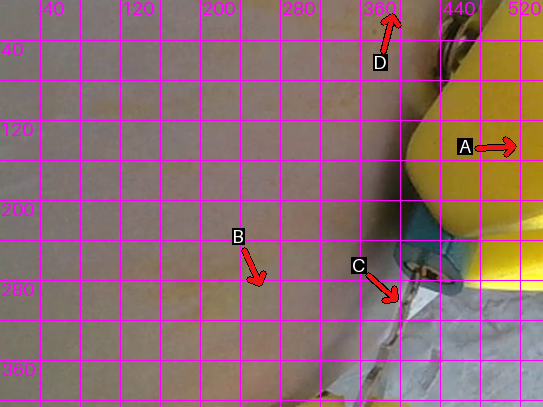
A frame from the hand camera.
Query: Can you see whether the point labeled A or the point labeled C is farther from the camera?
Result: The more distant is the point labeled C.
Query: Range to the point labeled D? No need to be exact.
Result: Around 3 inches.
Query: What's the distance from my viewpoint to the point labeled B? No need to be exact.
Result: Somewhere near 3 inches.
